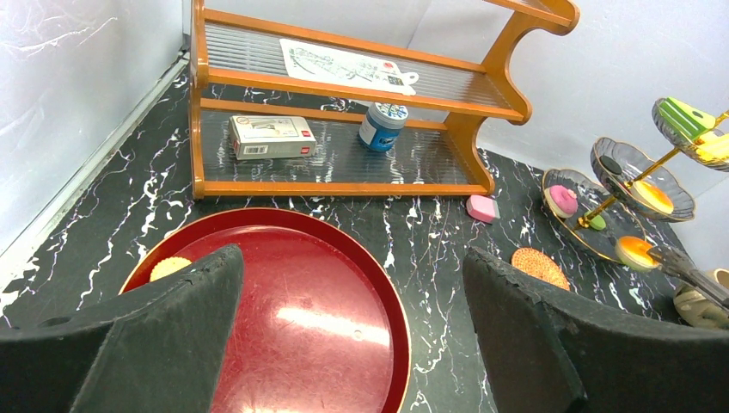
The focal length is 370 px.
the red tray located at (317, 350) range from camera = 39.9 centimeters
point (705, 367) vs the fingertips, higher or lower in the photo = lower
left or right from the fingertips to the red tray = left
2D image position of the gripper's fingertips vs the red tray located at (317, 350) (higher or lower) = higher
